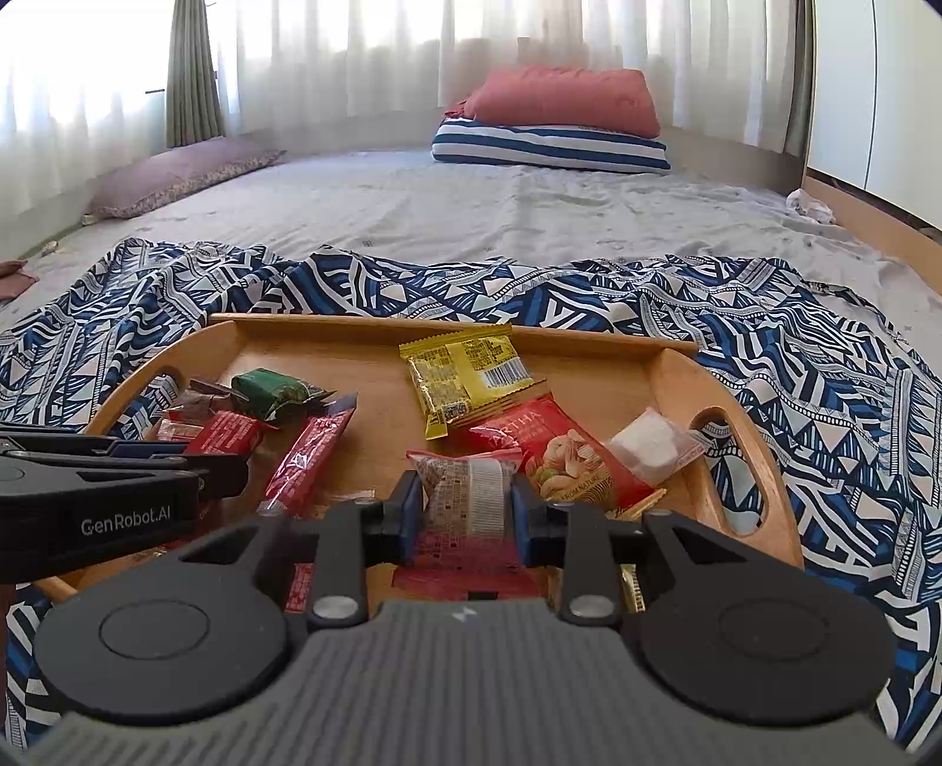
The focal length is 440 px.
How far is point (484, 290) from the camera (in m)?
0.390
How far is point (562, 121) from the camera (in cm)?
102.2
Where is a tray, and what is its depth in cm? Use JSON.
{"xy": [603, 379], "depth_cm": 28.0}
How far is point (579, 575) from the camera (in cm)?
6.5
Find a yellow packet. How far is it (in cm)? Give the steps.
Location: (459, 370)
Endpoints: (417, 392), (521, 360)
Size in pixels = √((521 − 417)² + (392 − 360)²) = 109 px
Actual size ≈ 6.4 cm
Distance = focal length × actual size ÷ size in pixels = 440 × 6.4 ÷ 109 = 25.8 cm
